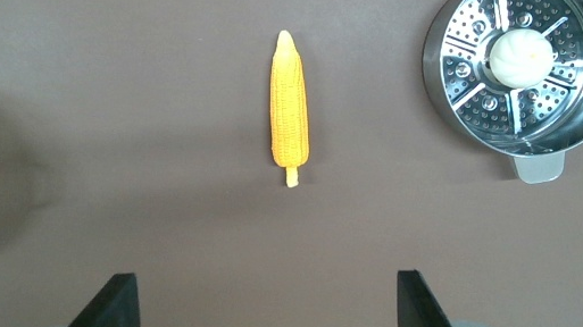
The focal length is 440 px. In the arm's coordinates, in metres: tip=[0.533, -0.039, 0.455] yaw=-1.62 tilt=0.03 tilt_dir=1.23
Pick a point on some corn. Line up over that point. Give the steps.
Corn: at (289, 114)
Going straight down, the gripper lands at: (294, 129)
Error right in the picture ≈ -0.007 m
Error up in the picture ≈ 0.021 m
Picture right, in the arm's axes = (cos(yaw), sin(yaw)) = (cos(-1.62), sin(-1.62)) = (-0.049, -0.999)
Picture up, in the arm's axes = (-sin(yaw), cos(yaw)) = (0.999, -0.049)
Move = error right × picture right + error up × picture up = -0.007 × (-0.049, -0.999) + 0.021 × (0.999, -0.049) = (0.021, 0.006) m
New position = tip + move = (0.533, -0.039) + (0.021, 0.006) = (0.554, -0.033) m
Length of the move = √(0.021² + 0.006²) = 0.022 m
Already lined up (within 0.02 m)? 0.022 ≥ 0.02, so no
